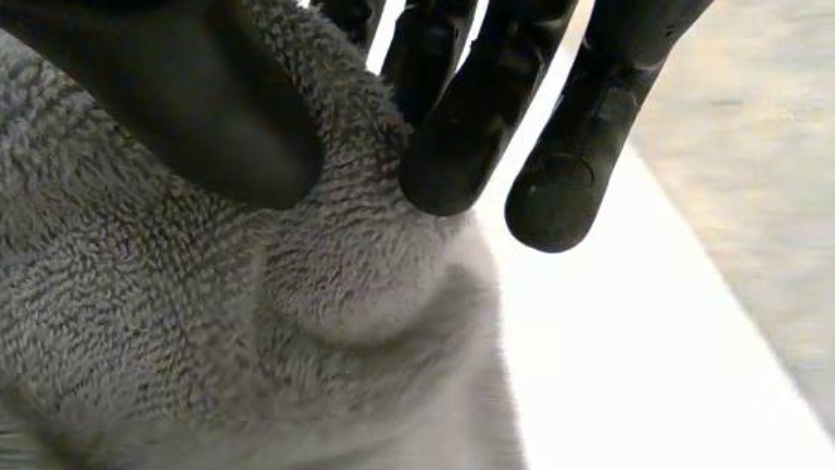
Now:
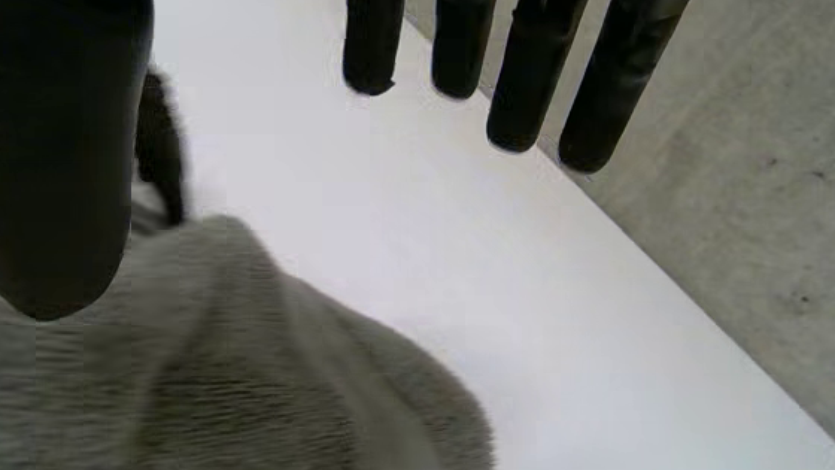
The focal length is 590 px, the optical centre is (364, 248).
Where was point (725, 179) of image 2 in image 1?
out of view
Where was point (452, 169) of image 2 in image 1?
[590, 248]
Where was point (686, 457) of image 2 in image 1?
out of view
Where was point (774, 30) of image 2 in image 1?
out of view
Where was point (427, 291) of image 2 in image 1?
[532, 430]
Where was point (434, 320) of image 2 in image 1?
out of view
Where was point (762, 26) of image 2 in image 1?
out of view
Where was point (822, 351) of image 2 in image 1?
out of view
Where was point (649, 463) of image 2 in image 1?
out of view
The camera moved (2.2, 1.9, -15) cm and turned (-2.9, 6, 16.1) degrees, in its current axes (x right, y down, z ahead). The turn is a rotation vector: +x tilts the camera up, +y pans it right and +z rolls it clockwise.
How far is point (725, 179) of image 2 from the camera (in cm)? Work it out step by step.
In image 1: out of view, so can't triangulate
Depth by eye ≈ 59.6 cm
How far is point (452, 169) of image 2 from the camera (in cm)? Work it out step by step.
In image 1: (590, 248)
Lens distortion: small
With the camera's turn undone = (590, 248) rotated by (2.9, -6, -16.1) degrees = (511, 167)
Parallax in x = 511 − 452 = 59 px
Pixels from centre = 511 − 364 = 147 px
Depth = (focal length × move right − pixels from centre × move ahead) / parallax = (590 × 2.2 − 147 × (-15)) / 59 = (1298 − (-2205)) / 59 = 3503 / 59 = 59.4 cm
